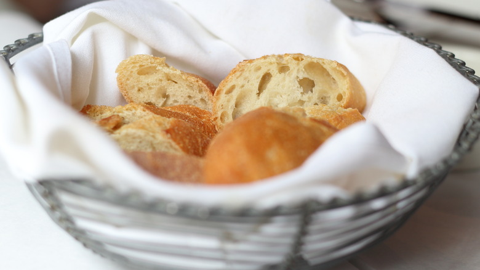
Which is further off, the point at x=273, y=130 or the point at x=293, y=65?
Comparing the point at x=293, y=65 and the point at x=273, y=130, the more distant object is the point at x=293, y=65.
Which of these two is further from the camera: the point at x=101, y=167, the bread located at x=285, y=85?
Of the point at x=101, y=167 and the bread located at x=285, y=85, the more distant from the viewpoint is the bread located at x=285, y=85.
Tell me the distance from the viewpoint to the point at x=8, y=85. Measure in centimeters.
The camera is separated from the point at x=8, y=85 by 30.0 cm.
